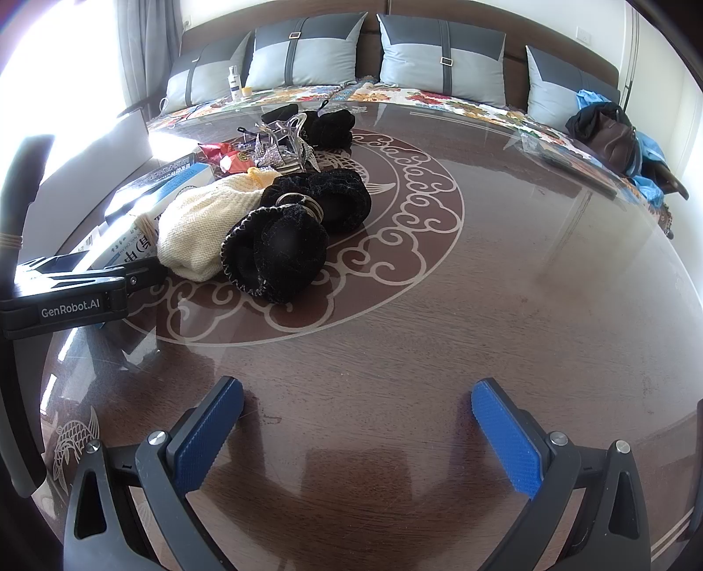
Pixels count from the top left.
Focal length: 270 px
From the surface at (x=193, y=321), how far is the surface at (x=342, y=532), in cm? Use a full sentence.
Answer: The surface at (x=342, y=532) lies at a distance from the surface at (x=193, y=321) of about 13.1 cm.
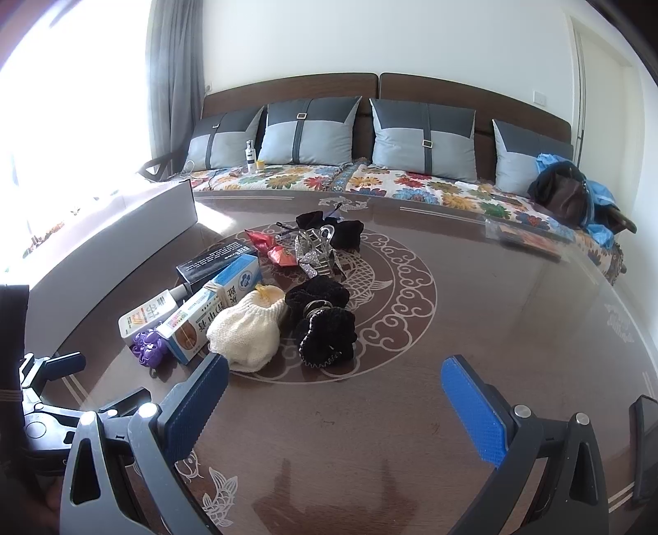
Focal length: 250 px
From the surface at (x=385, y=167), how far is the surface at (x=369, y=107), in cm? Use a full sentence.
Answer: The surface at (x=369, y=107) lies at a distance from the surface at (x=385, y=167) of about 40.7 cm.
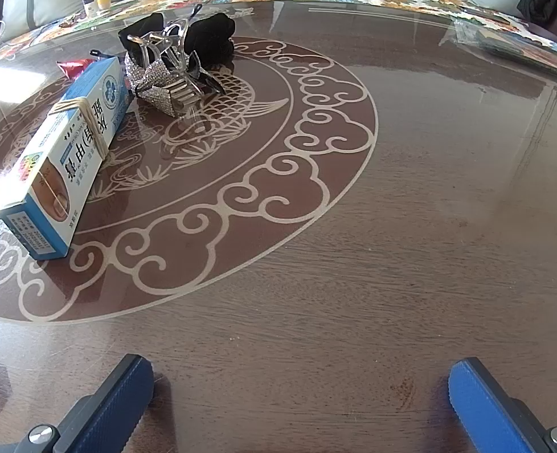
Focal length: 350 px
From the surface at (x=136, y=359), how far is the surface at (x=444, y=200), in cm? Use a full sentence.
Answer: The surface at (x=444, y=200) lies at a distance from the surface at (x=136, y=359) of about 15.3 cm.
